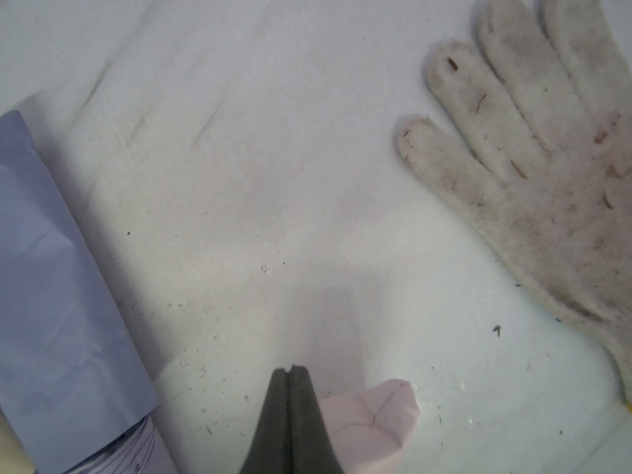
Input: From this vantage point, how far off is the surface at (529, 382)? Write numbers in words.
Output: Seventeen centimetres.
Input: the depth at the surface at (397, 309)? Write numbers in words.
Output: Sixteen centimetres.
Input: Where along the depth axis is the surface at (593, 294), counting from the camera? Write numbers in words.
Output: Sixteen centimetres.
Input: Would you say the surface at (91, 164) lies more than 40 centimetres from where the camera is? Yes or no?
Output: No.
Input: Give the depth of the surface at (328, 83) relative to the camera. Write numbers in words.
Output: Sixteen centimetres.
